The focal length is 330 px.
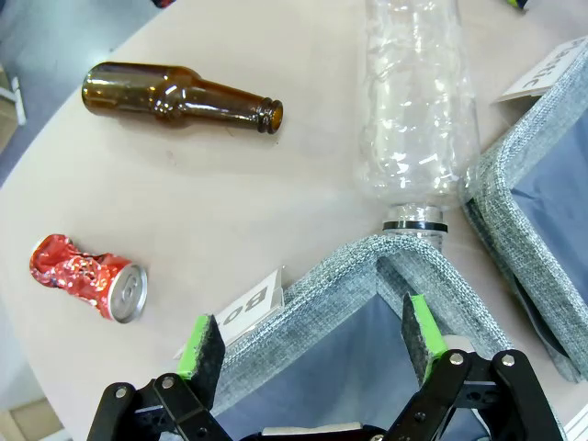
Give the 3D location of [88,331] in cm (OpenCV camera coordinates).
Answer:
(-20.4, 10.5, 27.6)

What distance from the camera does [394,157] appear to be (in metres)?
0.192

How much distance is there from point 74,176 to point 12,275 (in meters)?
0.164

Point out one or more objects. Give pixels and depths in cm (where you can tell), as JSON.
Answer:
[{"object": "red can", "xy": [87, 278], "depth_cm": 23.2}, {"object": "brown bottle", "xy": [179, 100], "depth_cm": 23.3}, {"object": "bottle bin", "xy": [340, 277], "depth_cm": 17.5}, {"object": "large clear bottle", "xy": [418, 102]}]

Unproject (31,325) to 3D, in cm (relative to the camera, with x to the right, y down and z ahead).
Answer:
(-30.8, 11.8, 29.2)

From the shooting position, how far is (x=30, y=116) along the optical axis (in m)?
1.246

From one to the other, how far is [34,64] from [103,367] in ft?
6.297

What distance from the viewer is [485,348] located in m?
0.164

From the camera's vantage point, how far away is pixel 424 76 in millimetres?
193

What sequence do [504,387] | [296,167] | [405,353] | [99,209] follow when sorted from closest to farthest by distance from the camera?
[504,387]
[405,353]
[296,167]
[99,209]

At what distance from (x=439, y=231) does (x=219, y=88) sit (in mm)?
185

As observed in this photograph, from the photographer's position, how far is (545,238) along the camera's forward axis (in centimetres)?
21.4

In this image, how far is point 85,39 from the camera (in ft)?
4.025

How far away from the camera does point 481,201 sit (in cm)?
17.8

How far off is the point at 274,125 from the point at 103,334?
0.817 ft

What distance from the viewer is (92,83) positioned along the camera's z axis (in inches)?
9.46

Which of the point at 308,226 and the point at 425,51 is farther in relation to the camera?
the point at 308,226

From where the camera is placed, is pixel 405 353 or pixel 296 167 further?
pixel 296 167
